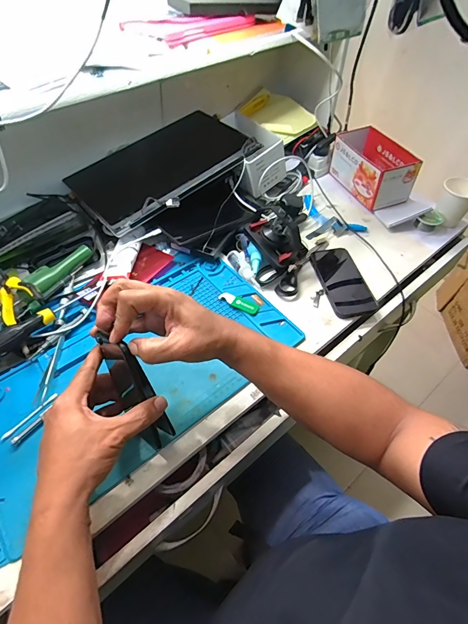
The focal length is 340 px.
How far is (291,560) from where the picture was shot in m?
0.355

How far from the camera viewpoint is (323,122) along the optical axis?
789 millimetres

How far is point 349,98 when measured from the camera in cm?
75.8

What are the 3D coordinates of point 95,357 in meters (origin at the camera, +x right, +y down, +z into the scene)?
(-0.160, 0.052, 0.397)

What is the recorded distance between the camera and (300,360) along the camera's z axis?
0.397 meters

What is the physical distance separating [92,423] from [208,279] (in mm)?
332

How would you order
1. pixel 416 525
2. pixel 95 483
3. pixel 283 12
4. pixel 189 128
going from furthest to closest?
1. pixel 189 128
2. pixel 283 12
3. pixel 95 483
4. pixel 416 525

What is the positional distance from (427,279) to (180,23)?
62.8 cm

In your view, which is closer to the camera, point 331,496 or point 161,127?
point 331,496

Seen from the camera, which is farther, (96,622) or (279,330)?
(279,330)

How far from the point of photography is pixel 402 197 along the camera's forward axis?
717mm

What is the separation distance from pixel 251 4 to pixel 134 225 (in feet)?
1.425

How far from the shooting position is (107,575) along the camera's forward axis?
386 millimetres

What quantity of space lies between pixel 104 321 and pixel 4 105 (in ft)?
1.069

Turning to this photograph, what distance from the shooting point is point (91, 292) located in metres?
0.575

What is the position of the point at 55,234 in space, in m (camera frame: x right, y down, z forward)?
(-0.349, -0.154, 0.670)

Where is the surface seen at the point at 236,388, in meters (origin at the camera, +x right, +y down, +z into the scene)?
(0.004, 0.108, 0.488)

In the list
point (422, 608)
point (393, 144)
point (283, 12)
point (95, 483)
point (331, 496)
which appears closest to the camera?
point (422, 608)

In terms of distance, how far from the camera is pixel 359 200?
0.740 m

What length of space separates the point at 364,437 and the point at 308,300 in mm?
261

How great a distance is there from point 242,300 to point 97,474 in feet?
1.098

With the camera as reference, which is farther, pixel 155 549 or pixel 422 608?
pixel 155 549

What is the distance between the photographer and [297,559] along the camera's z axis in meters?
0.352
